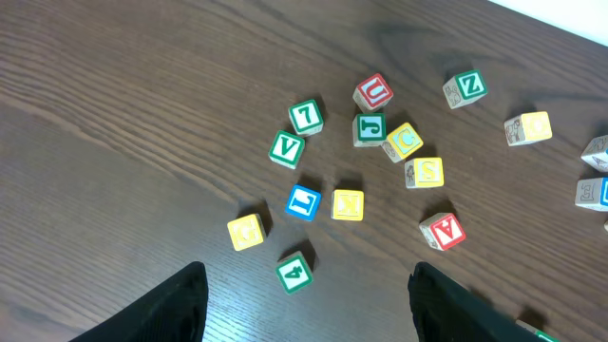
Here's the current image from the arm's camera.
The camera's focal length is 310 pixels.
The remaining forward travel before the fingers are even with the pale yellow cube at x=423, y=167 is 22.0 cm.
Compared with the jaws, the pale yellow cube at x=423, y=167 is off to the right.
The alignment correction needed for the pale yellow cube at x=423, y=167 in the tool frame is 12.2 cm right and 6.6 cm down.
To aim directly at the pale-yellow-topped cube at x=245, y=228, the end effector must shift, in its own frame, down.
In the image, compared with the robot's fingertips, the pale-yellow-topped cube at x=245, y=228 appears higher.
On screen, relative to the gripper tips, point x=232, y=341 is lower.
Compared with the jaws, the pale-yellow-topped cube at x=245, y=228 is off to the left.
